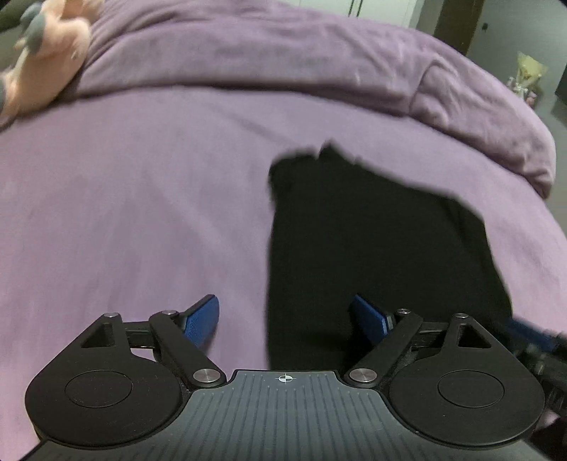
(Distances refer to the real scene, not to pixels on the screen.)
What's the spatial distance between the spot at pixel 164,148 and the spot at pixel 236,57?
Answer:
Around 272 mm
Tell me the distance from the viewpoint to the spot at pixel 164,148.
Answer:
Around 282 mm
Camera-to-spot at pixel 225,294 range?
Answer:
Around 172 mm
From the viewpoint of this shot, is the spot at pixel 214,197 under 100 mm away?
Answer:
No
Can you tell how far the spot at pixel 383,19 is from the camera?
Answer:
Around 1380 mm
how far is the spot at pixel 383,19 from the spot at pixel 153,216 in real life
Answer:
Around 2153 mm
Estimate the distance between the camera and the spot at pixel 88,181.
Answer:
Around 227 mm
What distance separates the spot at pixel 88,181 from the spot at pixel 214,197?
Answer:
Around 150 mm
